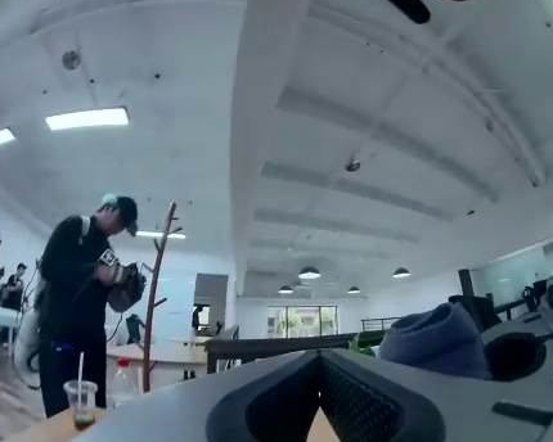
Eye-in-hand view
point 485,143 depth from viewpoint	2.12 meters
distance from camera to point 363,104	2.33 meters
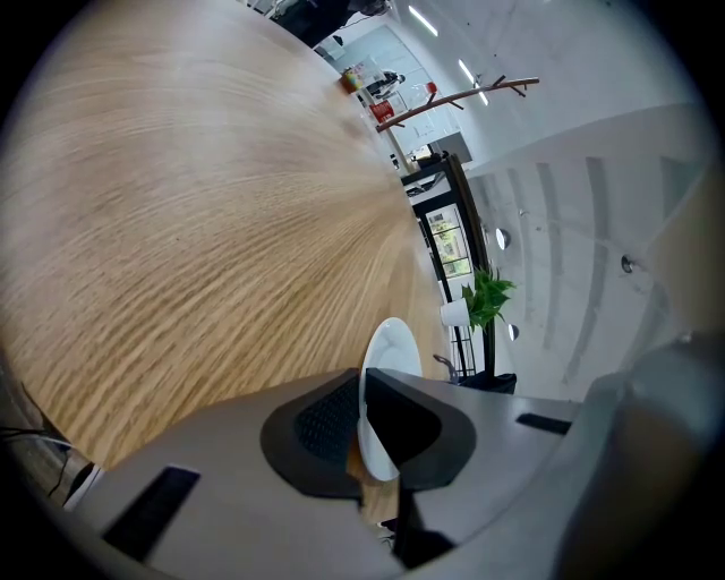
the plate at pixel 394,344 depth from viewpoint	0.17 meters
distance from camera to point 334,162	0.16 meters
